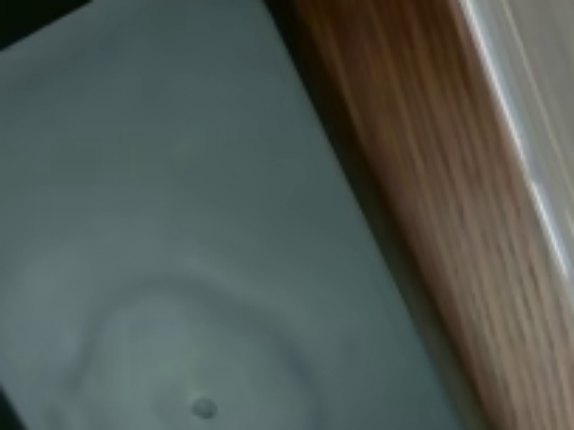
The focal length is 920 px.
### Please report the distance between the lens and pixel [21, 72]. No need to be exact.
approximately 30 centimetres

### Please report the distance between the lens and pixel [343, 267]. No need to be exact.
approximately 28 centimetres

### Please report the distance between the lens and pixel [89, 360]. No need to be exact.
approximately 32 centimetres

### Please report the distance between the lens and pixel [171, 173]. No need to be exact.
approximately 29 centimetres

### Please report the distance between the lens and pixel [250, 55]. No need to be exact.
approximately 27 centimetres

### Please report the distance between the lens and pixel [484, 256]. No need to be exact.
approximately 26 centimetres

